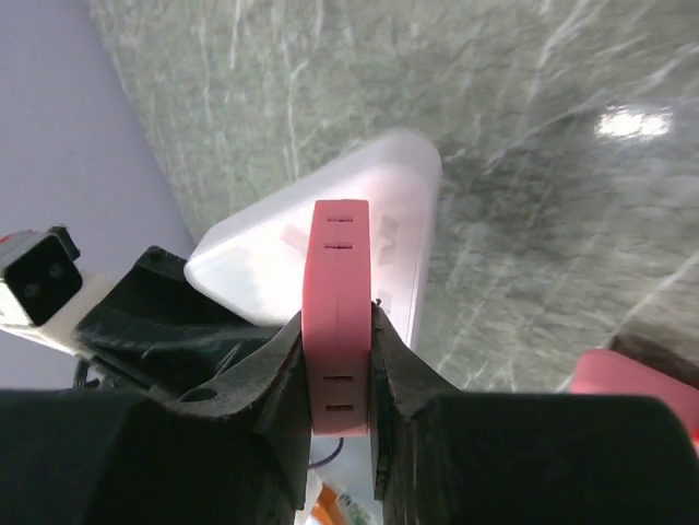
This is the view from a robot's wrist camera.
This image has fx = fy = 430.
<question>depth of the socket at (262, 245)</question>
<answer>roughly 188 mm</answer>
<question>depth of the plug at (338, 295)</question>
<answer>roughly 108 mm</answer>
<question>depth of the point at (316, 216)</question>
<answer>roughly 129 mm</answer>
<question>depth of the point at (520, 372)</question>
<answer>roughly 332 mm</answer>
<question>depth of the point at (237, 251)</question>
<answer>roughly 194 mm</answer>
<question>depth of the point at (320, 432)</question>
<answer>roughly 44 mm</answer>
